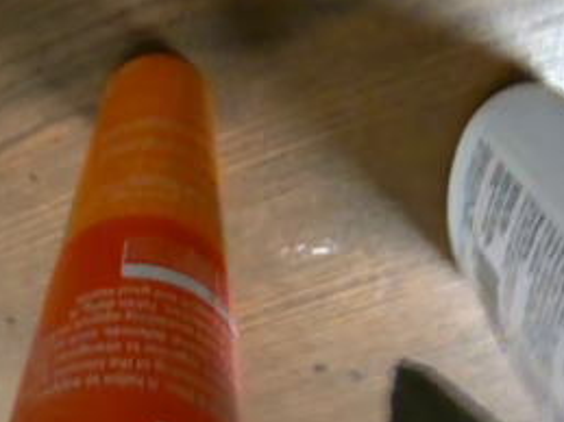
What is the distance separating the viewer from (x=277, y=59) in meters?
0.169

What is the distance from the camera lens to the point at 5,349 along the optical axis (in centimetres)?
20.4

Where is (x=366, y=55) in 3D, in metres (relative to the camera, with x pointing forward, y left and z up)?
(0.171, -0.019, 0.037)

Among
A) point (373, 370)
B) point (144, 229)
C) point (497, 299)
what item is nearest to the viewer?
point (144, 229)

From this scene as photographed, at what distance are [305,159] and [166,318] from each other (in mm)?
101

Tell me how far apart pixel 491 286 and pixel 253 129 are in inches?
2.46

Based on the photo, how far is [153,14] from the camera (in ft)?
0.521

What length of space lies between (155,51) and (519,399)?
15.1cm

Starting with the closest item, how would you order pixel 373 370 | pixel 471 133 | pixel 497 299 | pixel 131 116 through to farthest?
pixel 131 116, pixel 497 299, pixel 471 133, pixel 373 370

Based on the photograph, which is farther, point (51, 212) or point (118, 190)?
point (51, 212)

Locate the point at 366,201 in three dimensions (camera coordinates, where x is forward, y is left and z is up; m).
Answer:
(0.191, -0.021, 0.003)

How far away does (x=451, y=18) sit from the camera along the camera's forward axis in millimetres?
170

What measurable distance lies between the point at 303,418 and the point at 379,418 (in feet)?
0.074

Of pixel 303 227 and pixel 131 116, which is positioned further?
pixel 303 227

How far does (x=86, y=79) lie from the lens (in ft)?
0.540

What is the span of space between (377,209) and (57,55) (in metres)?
0.091

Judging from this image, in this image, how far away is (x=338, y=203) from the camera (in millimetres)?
191

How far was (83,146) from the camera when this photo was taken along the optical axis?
173mm

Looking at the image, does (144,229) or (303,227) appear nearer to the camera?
(144,229)

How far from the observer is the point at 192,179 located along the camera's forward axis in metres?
0.120

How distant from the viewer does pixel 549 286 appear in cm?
13.9

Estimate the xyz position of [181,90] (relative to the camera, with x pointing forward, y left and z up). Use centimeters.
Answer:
(15.1, 2.2, 2.6)

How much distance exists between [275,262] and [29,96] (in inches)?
3.13
